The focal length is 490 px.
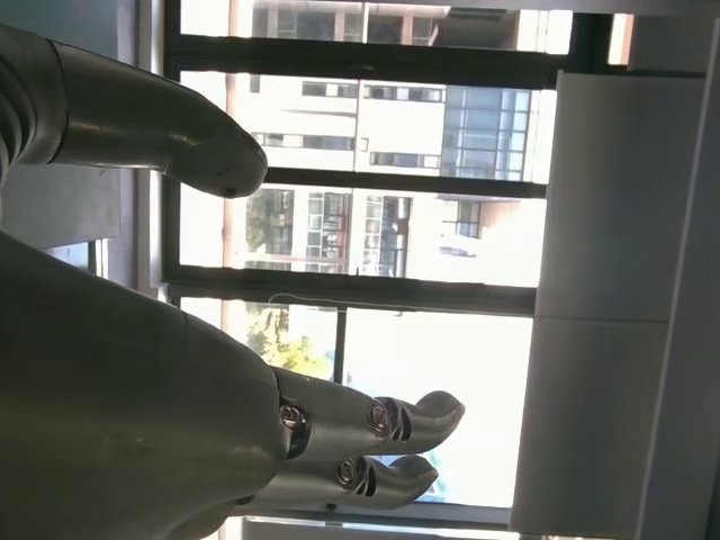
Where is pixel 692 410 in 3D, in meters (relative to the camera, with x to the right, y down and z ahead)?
(1.551, 0.657, 2.325)

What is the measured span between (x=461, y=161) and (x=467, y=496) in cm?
183.4

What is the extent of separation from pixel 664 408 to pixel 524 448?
2.171 ft

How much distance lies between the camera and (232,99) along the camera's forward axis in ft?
8.19

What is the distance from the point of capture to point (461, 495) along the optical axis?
8.924ft

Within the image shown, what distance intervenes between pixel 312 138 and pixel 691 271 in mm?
1865

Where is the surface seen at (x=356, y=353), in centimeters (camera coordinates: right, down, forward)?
(-2.4, 45.4, 262.4)

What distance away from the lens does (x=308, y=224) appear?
2.58 metres

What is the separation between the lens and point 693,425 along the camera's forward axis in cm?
233.8

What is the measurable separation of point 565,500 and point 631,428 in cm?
49.2

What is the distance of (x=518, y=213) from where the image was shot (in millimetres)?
2506

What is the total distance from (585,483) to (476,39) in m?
2.26

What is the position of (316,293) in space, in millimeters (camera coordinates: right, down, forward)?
(-233, 124, 2581)

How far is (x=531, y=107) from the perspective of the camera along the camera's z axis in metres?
2.45

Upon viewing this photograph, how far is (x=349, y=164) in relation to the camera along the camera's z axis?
2.53m

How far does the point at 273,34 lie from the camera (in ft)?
7.94

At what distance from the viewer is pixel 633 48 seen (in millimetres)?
2236

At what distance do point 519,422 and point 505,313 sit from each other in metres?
0.63
